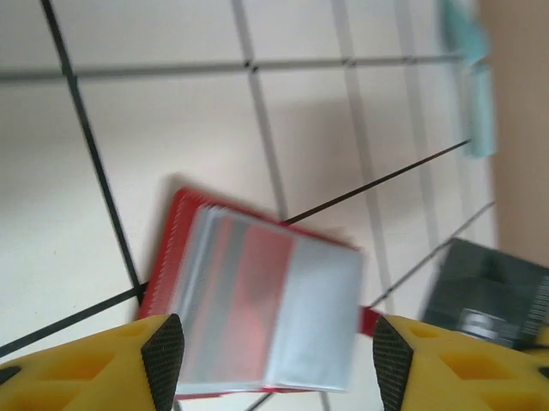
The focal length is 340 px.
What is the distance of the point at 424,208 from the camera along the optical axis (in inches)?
13.74

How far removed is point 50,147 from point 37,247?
4.1cm

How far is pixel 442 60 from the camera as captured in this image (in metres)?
0.374

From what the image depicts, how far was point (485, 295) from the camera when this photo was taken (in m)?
0.148

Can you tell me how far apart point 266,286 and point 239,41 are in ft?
0.475

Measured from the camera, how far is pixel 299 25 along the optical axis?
0.231 meters

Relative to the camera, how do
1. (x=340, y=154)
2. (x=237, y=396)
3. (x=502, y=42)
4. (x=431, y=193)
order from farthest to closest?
(x=502, y=42) → (x=431, y=193) → (x=340, y=154) → (x=237, y=396)

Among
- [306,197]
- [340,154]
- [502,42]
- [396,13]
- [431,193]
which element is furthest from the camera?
[502,42]

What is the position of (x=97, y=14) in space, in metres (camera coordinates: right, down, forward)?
(-0.078, -0.086, 0.149)

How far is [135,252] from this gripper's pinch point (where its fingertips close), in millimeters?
95

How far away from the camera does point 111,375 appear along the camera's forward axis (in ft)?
0.199

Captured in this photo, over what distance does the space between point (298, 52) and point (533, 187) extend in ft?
1.482

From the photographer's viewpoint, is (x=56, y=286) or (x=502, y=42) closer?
(x=56, y=286)

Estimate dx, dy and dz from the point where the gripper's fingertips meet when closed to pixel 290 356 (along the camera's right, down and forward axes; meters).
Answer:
(0.010, 0.059, 0.118)

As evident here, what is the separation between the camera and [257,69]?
207 mm

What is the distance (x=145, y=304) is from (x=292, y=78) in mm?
166

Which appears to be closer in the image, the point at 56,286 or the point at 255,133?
the point at 56,286

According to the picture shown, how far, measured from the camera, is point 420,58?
1.122ft

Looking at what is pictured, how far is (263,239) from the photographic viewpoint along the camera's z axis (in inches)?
7.73

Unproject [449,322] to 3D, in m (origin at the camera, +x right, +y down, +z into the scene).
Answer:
(0.079, 0.051, 0.151)

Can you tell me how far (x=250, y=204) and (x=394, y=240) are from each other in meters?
0.168

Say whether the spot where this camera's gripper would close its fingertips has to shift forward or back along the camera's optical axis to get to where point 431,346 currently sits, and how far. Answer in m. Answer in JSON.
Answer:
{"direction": "back", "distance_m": 0.023}

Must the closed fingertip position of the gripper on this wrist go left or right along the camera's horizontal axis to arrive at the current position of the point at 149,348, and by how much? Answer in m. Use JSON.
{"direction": "left", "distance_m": 0.028}

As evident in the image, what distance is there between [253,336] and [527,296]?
135mm

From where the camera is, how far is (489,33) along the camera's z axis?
0.472 metres

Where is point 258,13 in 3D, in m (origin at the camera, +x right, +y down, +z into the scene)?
(-0.009, -0.120, 0.207)

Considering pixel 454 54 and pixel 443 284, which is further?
pixel 454 54
